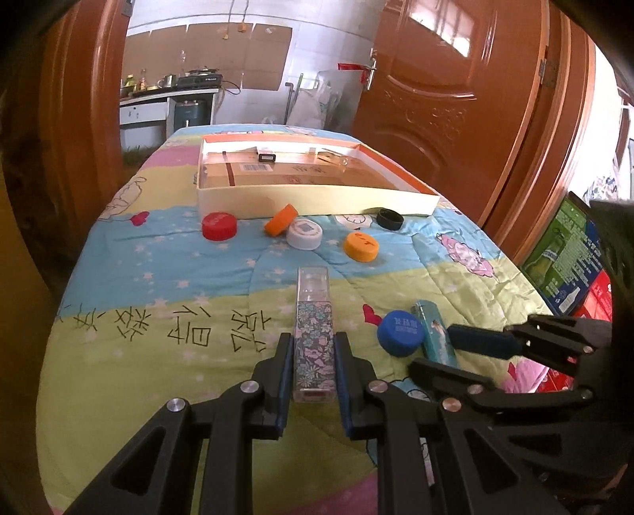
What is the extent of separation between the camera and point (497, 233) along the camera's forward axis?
545mm

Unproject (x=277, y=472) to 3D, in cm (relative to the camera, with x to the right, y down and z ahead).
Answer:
(-1.7, 8.6, 8.1)

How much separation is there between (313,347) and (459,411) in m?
0.071

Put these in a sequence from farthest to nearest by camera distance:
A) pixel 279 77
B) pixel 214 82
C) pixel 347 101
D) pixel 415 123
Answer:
pixel 279 77 > pixel 347 101 > pixel 214 82 > pixel 415 123

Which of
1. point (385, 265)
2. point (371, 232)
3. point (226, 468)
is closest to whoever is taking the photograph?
point (226, 468)

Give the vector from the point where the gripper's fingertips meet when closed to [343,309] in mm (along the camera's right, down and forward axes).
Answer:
(19, -13, 29)

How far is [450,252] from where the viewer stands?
0.252m

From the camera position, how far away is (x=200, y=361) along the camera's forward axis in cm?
11.1

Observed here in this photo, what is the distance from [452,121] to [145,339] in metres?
0.873

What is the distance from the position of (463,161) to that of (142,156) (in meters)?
2.031

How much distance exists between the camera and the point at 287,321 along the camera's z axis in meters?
0.144

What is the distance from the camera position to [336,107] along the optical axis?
146.6 centimetres

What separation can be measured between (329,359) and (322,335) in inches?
0.51

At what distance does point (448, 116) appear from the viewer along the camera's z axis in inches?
22.32

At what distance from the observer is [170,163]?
28.7cm

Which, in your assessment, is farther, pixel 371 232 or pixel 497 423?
pixel 371 232

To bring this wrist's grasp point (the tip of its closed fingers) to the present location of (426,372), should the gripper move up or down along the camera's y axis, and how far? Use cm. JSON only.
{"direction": "down", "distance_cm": 1.8}

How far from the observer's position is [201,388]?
10.1cm

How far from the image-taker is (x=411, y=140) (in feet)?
2.449

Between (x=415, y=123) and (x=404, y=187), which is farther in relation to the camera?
(x=415, y=123)

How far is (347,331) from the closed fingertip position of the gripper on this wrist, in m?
0.027

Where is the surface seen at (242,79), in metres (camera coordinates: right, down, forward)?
(-0.604, -1.640, 1.456)

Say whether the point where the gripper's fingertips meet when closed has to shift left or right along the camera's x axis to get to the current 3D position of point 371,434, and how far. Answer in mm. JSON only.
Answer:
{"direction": "right", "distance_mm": 18}

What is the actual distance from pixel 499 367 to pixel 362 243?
0.513 ft

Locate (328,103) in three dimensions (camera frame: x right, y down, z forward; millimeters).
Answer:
(87, -1144, 1309)

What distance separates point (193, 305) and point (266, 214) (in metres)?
0.116

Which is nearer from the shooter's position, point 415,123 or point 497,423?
point 497,423
